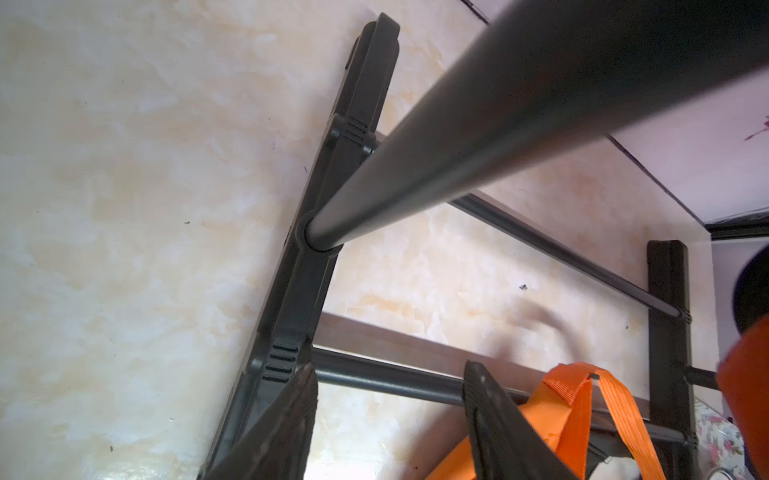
| left or right from the gripper to the orange bag at <556, 411> | right |
| gripper-frame up/down to the orange bag at <556, 411> | 143 millimeters down |
| the orange bag at <556, 411> depth along approach from the fingertips | 76 millimeters |
